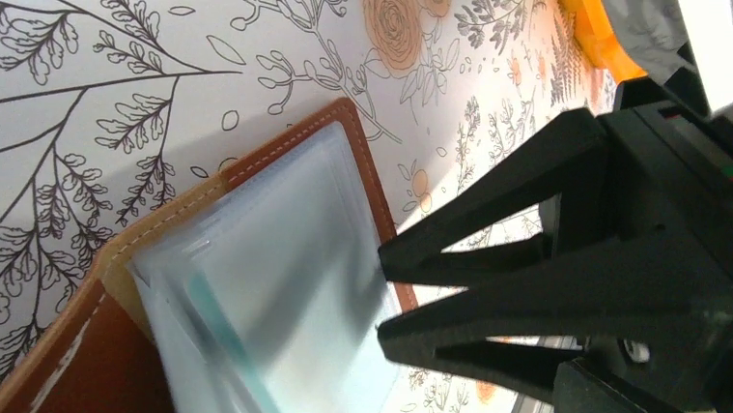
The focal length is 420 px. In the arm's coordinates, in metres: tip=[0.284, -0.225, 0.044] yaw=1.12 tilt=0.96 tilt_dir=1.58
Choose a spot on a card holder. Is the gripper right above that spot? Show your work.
Card holder: pixel (98, 368)
Where the gripper would land: (302, 360)
Gap right in the picture ~ -0.045 m
Gap up in the picture ~ 0.010 m
Picture right, in the arm's axes = (cos(yaw), sin(yaw)) = (cos(1.12), sin(1.12)) = (0.436, 0.900)
Picture up, in the arm's axes = (-sin(yaw), cos(yaw)) = (-0.900, 0.436)
Move = gap right * picture right + gap up * picture up = -0.045 * (0.436, 0.900) + 0.010 * (-0.900, 0.436) = (-0.029, -0.036) m
Goal = tip + move = (0.284, -0.225) + (-0.029, -0.036) = (0.255, -0.261) m
Length of the move = sqrt((-0.029)**2 + (-0.036)**2) = 0.046 m
Lined up (within 0.02 m)? 0.046 >= 0.02, so no
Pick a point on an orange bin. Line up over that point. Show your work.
Orange bin: pixel (595, 38)
Where the gripper would land: (302, 360)
Gap right in the picture ~ 0.326 m
Gap up in the picture ~ 0.174 m
Picture right, in the arm's axes = (cos(yaw), sin(yaw)) = (cos(1.12), sin(1.12)) = (0.436, 0.900)
Picture up, in the arm's axes = (-sin(yaw), cos(yaw)) = (-0.900, 0.436)
Move = gap right * picture right + gap up * picture up = 0.326 * (0.436, 0.900) + 0.174 * (-0.900, 0.436) = (-0.014, 0.369) m
Goal = tip + move = (0.284, -0.225) + (-0.014, 0.369) = (0.270, 0.144) m
Length of the move = sqrt((-0.014)**2 + 0.369**2) = 0.369 m
Lined up to begin with (within 0.02 m)? 0.369 >= 0.02, so no
